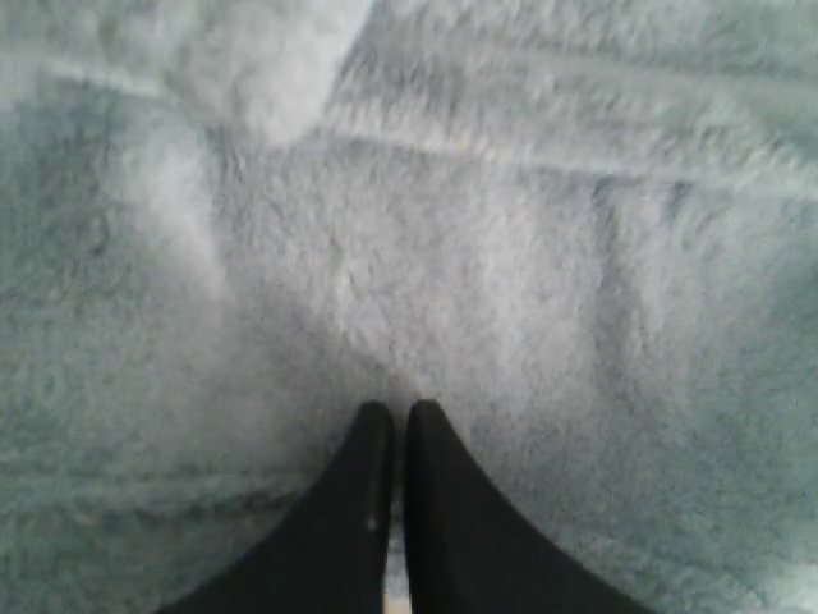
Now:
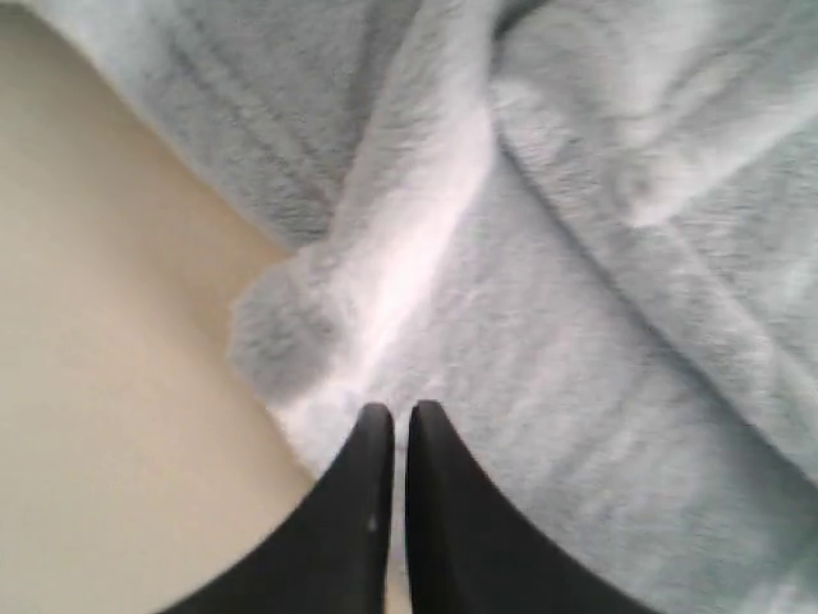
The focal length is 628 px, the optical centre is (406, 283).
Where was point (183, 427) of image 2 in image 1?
out of view
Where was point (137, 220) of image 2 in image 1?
out of view
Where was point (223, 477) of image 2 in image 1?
out of view
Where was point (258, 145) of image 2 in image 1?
out of view
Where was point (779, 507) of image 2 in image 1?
out of view
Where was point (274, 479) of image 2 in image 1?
out of view
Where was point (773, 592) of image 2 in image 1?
out of view
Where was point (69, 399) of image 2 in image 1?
out of view
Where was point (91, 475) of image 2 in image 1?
out of view
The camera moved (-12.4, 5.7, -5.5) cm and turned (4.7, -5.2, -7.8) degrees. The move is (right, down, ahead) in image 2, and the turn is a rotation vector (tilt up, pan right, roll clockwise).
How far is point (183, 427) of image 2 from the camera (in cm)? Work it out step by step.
In image 1: out of view, so can't triangulate
Estimated depth ~ 18.2 cm
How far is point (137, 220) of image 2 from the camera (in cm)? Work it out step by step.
In image 1: out of view, so can't triangulate
Estimated depth ~ 17.3 cm
